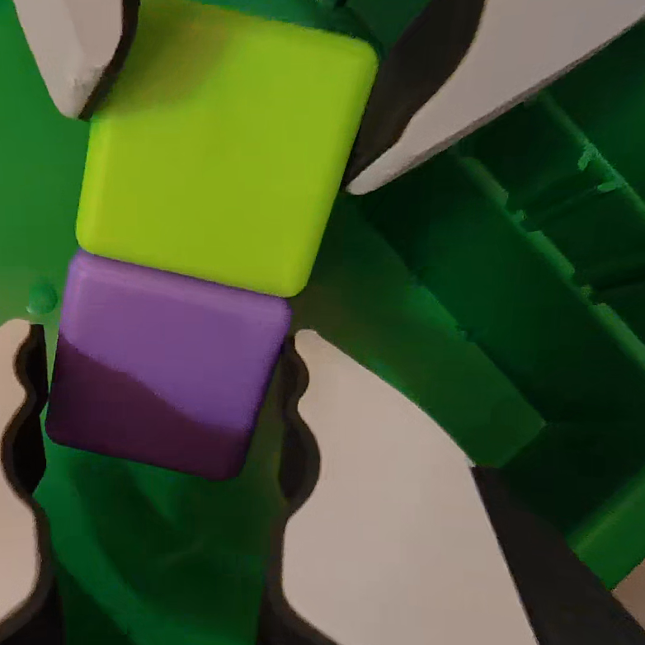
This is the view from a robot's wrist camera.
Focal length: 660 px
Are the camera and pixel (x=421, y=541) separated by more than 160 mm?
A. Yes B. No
B
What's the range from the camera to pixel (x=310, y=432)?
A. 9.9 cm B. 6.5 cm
A
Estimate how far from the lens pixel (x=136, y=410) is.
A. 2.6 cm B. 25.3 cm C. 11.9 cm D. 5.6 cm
C
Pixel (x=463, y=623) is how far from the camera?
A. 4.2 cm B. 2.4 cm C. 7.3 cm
C
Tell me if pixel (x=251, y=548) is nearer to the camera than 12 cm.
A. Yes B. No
B
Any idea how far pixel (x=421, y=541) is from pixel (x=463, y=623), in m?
0.012 m
